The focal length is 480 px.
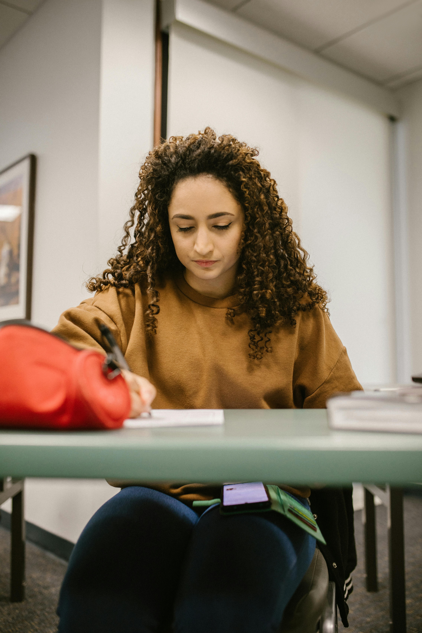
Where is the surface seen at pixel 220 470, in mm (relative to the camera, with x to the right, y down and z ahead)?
(9, 136, 426)

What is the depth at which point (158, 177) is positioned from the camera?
115 centimetres

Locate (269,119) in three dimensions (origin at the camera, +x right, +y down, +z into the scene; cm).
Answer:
(31, -103, 253)

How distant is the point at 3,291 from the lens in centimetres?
258

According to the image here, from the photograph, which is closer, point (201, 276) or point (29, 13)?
point (201, 276)

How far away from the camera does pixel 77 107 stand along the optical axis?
211cm

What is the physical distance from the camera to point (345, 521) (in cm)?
100

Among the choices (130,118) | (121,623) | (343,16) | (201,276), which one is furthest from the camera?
(343,16)

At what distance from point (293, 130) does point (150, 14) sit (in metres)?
0.95

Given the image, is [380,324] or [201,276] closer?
[201,276]

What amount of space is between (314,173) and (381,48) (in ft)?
2.53

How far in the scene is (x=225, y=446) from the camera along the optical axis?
0.43 meters

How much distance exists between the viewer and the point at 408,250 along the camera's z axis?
10.6 ft

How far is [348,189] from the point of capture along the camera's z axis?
2.95m

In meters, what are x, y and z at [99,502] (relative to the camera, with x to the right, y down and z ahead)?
(-0.43, 0.73, 1.89)

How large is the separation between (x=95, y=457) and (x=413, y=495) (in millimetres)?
3050

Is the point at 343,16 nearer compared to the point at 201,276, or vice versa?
the point at 201,276

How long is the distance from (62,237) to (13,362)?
1774mm

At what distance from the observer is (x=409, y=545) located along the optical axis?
2.21 m

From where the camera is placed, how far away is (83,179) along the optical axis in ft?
6.73

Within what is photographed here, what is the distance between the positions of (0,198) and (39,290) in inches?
28.3

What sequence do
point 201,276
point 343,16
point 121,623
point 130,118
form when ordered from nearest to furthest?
point 121,623 → point 201,276 → point 130,118 → point 343,16

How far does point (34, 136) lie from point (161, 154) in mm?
1589
